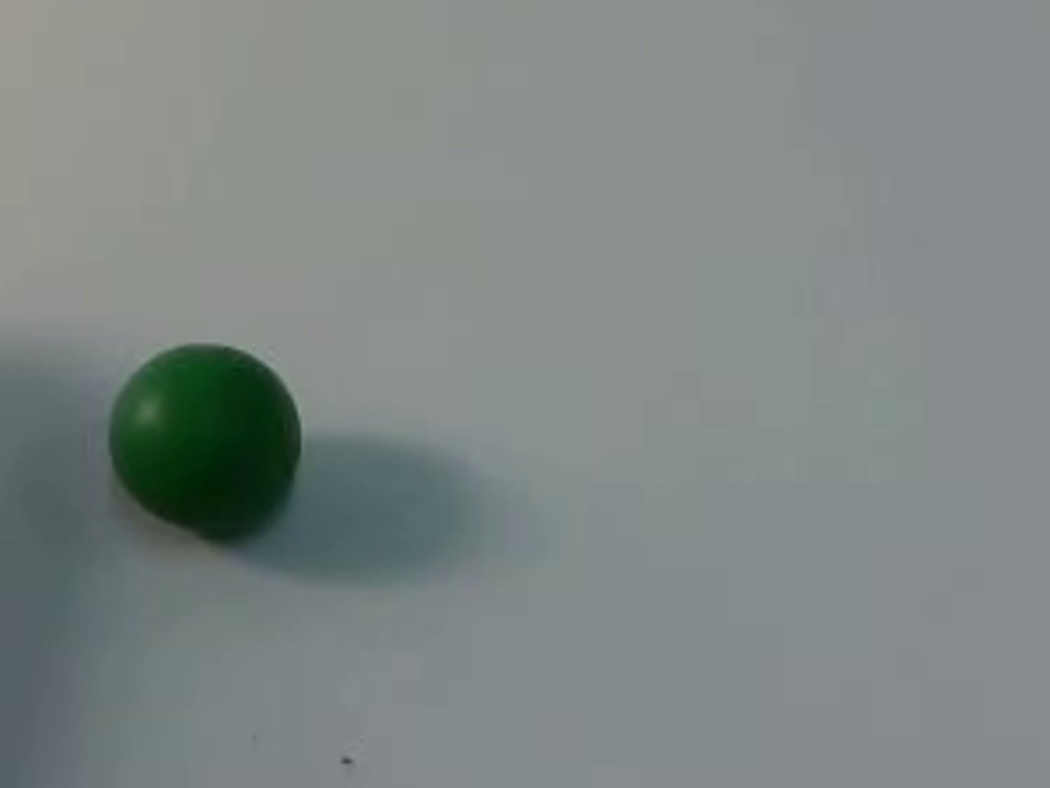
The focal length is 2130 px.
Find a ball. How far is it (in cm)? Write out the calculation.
Position in the image: (204, 439)
Opposite edges: (204, 344), (204, 537)
Apparent span = 537 - 344 = 193 px
Real span ~ 4.4 cm
Distance from the camera = focal length * real span / apparent span = 2130 * 4.4 / 193 = 48.6 cm
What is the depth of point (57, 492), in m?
0.51
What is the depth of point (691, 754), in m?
0.45
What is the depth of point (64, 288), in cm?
56.0
